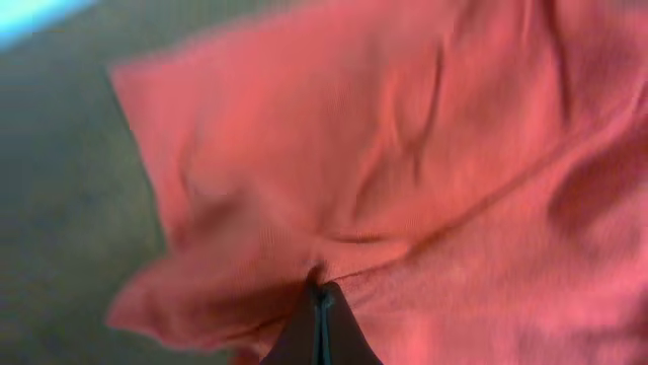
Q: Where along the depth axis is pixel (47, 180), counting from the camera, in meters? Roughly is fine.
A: 0.15 m
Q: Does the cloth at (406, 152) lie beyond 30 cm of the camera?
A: nope
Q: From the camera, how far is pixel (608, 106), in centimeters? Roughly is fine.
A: 14 cm
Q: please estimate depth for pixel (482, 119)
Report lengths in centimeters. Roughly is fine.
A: 14 cm
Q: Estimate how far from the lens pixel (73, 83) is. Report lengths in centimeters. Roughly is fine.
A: 17 cm
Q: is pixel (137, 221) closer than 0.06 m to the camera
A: nope
